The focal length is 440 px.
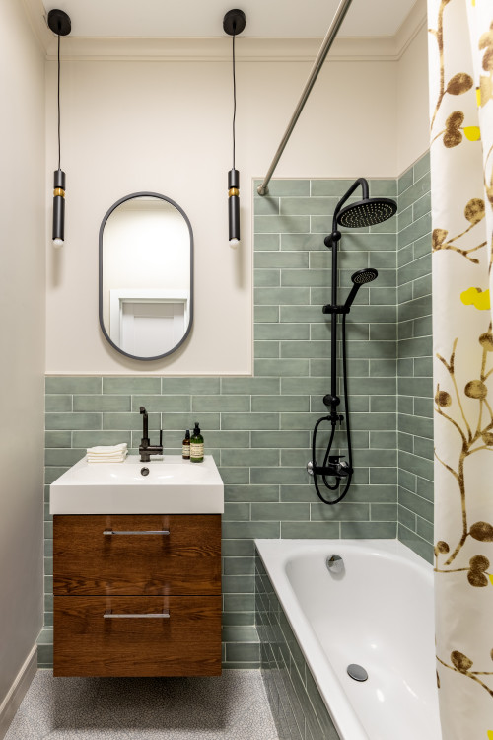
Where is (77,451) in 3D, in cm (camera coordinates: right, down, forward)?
(-79, 38, 207)

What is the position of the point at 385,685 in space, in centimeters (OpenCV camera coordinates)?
(52, 118, 166)

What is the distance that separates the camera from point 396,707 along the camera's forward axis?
1.55 meters

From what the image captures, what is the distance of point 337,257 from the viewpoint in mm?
2105

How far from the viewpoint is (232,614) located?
2070 mm

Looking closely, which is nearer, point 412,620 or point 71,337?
point 412,620

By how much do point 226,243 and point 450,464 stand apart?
1.75 m

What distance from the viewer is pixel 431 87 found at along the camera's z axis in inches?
24.5

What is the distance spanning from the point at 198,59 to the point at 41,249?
1.17m

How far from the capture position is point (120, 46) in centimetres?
208

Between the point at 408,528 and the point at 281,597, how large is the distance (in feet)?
2.52

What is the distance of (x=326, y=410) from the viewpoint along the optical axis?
2.13 m

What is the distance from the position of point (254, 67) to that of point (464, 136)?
6.35 feet

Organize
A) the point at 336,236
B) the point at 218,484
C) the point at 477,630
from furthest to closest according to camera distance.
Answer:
the point at 336,236 → the point at 218,484 → the point at 477,630

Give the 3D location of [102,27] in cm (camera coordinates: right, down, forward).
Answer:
(-65, -155, 200)

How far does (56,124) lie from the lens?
209cm

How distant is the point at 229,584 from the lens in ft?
6.81

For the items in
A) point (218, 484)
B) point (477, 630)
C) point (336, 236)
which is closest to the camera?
point (477, 630)

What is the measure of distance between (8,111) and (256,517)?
1.98 meters

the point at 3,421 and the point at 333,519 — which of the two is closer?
the point at 3,421

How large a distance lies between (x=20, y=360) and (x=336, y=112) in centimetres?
185

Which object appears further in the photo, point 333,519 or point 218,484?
point 333,519

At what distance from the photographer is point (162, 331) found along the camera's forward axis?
82.7 inches
